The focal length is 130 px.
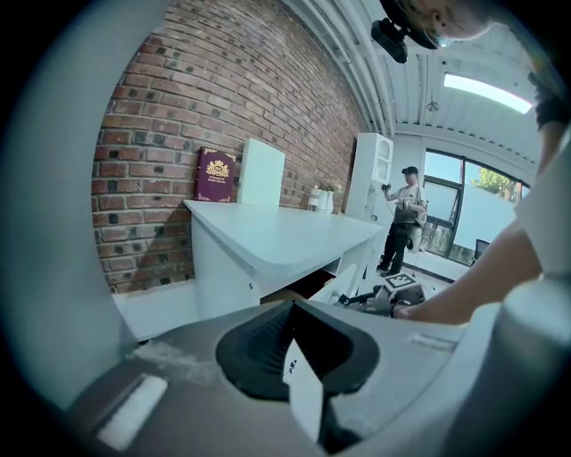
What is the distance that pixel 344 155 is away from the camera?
143.5cm

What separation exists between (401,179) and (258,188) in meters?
2.78

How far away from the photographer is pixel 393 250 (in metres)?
1.74

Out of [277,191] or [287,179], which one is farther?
[287,179]

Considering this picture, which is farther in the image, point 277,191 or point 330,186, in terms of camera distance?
point 330,186

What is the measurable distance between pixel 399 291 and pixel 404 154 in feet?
10.22

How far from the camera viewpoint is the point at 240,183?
608 millimetres

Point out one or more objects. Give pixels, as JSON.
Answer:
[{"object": "drawer", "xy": [343, 281]}]

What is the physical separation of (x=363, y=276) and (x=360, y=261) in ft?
3.17

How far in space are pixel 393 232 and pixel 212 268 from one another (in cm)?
225.1

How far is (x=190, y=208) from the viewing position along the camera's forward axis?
0.33m

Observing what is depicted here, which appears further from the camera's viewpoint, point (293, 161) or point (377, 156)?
point (377, 156)

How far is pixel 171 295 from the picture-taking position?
46.3 centimetres

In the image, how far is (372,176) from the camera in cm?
144.4

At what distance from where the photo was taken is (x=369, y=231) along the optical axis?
1.562ft

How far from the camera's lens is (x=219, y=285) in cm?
25.6

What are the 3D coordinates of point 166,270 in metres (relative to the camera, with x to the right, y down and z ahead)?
(-0.551, 0.173, 0.469)

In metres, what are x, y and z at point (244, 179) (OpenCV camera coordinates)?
(-0.212, -0.249, 0.592)
